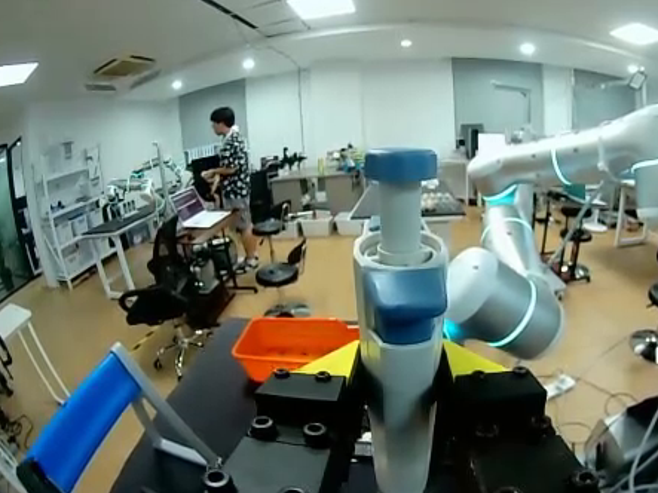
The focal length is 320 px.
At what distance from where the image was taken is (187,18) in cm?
226.2

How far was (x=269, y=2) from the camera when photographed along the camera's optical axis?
90.27 inches

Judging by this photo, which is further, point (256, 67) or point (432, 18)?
point (256, 67)

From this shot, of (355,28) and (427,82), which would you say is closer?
(355,28)

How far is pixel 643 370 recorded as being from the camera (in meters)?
1.008

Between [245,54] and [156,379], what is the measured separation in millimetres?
3864

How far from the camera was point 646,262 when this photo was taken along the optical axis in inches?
78.48

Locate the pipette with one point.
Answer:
[400, 330]

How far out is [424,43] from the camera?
11.746 ft

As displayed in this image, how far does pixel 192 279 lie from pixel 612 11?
448.4cm

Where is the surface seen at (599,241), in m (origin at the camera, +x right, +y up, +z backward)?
(3.119, 0.006, -2.694)

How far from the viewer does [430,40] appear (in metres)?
3.443

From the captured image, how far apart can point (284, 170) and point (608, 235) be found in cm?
468.2

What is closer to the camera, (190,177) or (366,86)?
(190,177)

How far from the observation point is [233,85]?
208.10 inches

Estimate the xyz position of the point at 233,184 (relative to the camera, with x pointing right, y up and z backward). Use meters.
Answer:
(-0.941, 0.574, -2.937)

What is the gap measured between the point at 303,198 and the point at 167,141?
3696mm

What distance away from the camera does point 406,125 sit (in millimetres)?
4816
